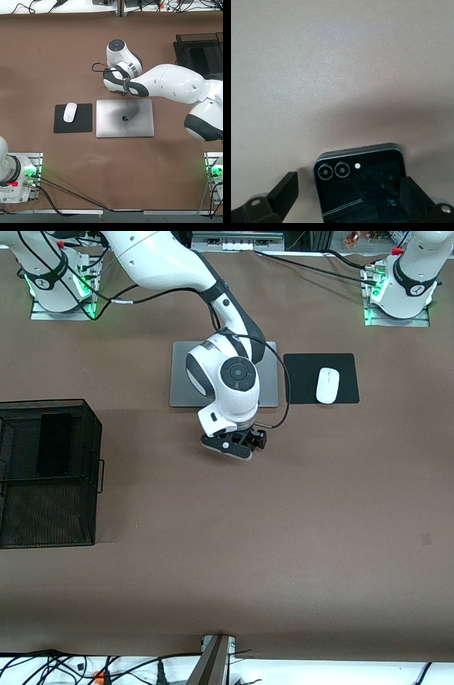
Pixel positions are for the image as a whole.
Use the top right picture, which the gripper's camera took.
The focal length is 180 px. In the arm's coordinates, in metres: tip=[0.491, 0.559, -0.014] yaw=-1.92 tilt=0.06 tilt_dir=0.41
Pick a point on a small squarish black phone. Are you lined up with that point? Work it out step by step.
Small squarish black phone: pixel (362, 186)
Spot straight below the gripper: (352, 177)
Error right in the picture ≈ 0.010 m
Error up in the picture ≈ -0.001 m
Picture right, in the arm's axes = (cos(yaw), sin(yaw)) = (cos(-1.92), sin(-1.92)) = (-0.342, -0.940)
Picture up, in the arm's axes = (-sin(yaw), cos(yaw)) = (0.940, -0.342)
Move = error right · picture right + error up · picture up = 0.010 · (-0.342, -0.940) + (-0.001) · (0.940, -0.342) = (-0.004, -0.009) m
Target = tip + move = (0.491, 0.559) + (-0.004, -0.009) = (0.487, 0.550) m
Distance to move = √((-0.004)² + (-0.009)²) = 0.010 m
Lined up (within 0.02 m)? 0.010 < 0.02, so yes
